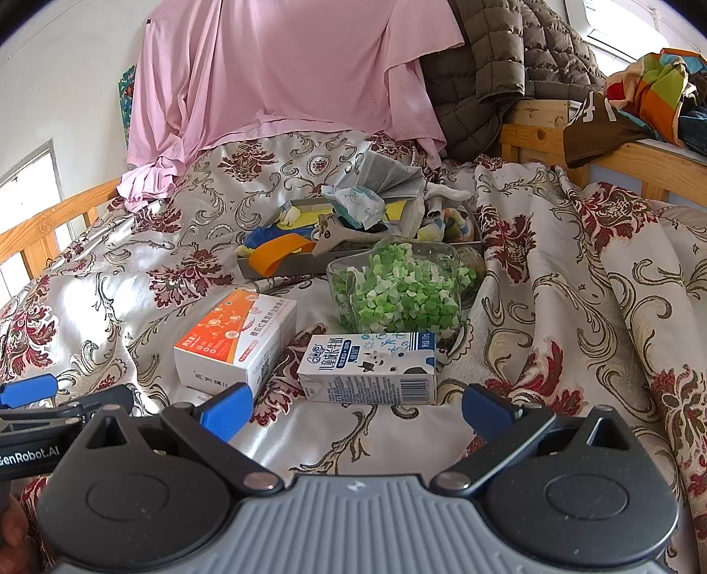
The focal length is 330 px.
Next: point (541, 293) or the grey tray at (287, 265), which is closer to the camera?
Point (541, 293)
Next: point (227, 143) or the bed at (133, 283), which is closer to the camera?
The bed at (133, 283)
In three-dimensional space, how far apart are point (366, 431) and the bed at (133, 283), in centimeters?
36.8 cm
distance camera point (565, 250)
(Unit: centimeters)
32.5 cm
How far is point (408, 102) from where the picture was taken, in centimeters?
75.1 cm
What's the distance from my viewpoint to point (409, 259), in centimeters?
34.8 cm
